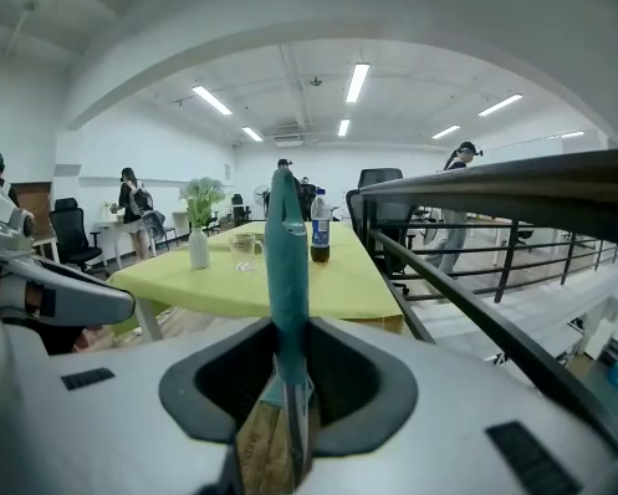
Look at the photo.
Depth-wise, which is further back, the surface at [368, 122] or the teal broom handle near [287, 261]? The surface at [368, 122]
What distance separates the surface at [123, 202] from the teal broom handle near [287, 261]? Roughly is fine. 3.3 metres
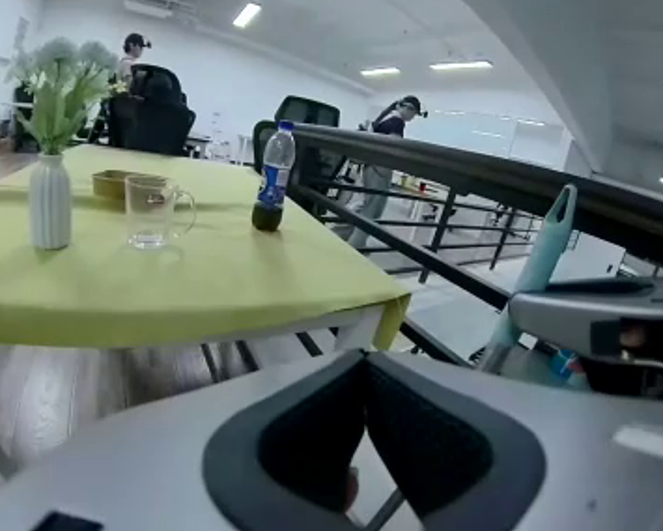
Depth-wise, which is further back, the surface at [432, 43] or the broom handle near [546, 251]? The surface at [432, 43]
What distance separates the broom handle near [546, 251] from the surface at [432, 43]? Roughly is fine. 5.6 metres
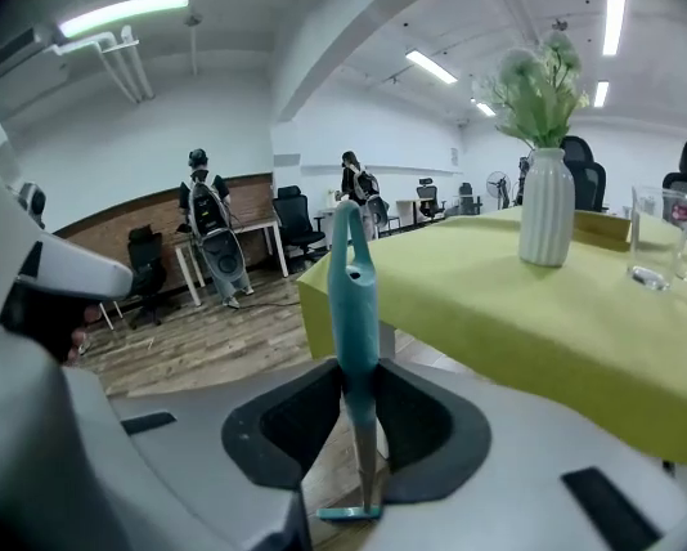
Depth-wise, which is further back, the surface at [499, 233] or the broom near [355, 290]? The surface at [499, 233]
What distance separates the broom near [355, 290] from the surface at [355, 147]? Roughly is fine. 3.9 metres
